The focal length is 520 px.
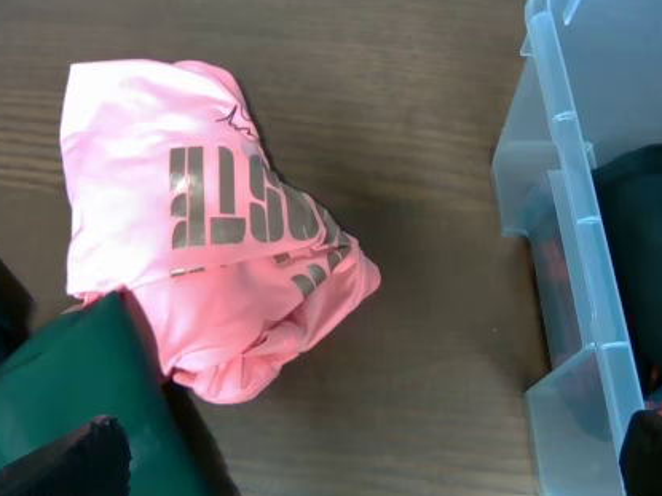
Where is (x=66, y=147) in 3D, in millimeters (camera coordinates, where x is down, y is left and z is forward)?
(-60, 158, 321)

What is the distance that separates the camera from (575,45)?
0.885ft

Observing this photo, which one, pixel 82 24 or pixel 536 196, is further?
pixel 82 24

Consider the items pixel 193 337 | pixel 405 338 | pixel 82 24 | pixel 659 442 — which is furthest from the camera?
pixel 82 24

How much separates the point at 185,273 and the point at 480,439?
193mm

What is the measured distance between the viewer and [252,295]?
28.9 centimetres

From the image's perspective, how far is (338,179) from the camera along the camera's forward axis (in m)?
0.357

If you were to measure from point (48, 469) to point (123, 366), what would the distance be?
0.204 meters

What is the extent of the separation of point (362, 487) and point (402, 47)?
0.314 meters

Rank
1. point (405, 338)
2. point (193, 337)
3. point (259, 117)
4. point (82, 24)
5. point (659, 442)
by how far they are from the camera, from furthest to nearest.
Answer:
point (82, 24) > point (259, 117) > point (405, 338) > point (193, 337) > point (659, 442)

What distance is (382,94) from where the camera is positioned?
0.384 meters

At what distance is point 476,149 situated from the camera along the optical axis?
0.368 m

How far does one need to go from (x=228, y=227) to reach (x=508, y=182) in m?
0.175

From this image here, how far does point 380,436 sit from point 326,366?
5.1cm

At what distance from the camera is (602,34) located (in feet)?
0.857

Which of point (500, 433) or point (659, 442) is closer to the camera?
point (659, 442)

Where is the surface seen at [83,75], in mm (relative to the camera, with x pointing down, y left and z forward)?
(-104, 149, 324)

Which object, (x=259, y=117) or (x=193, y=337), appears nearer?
(x=193, y=337)

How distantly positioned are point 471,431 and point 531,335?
72mm

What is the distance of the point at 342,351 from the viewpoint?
31.3 centimetres

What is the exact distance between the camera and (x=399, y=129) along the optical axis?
373 millimetres

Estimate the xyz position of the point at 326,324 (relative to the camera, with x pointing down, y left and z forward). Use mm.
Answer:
(45, 2, 303)

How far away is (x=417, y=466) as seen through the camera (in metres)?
0.289
